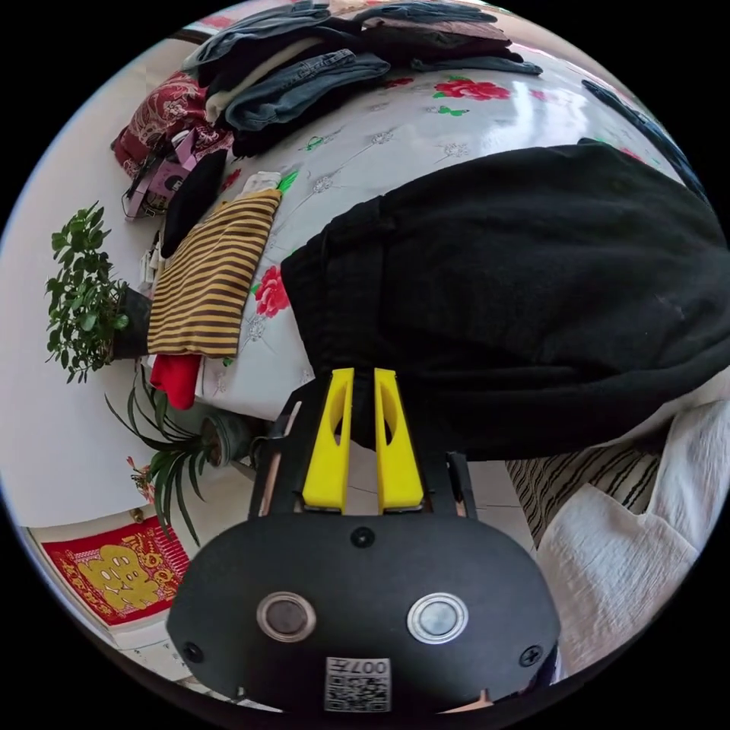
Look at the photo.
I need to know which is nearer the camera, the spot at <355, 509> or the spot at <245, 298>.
the spot at <245, 298>

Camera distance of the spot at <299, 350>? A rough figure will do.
25 centimeters

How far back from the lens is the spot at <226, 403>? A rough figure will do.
33 centimeters

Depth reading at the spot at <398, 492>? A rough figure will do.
6 centimeters

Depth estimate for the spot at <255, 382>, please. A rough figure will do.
29 centimeters

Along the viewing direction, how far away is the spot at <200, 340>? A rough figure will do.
26 centimeters

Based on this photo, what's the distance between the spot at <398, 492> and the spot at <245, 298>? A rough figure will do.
35 centimeters

